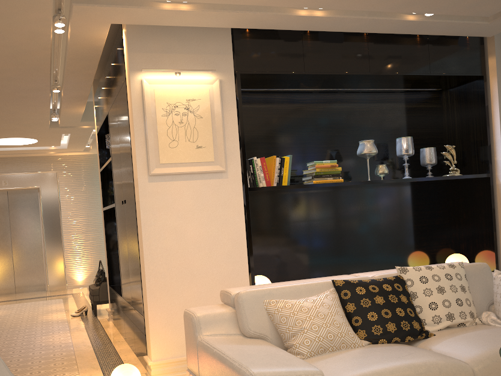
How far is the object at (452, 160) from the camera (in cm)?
499.0
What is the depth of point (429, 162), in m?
5.139
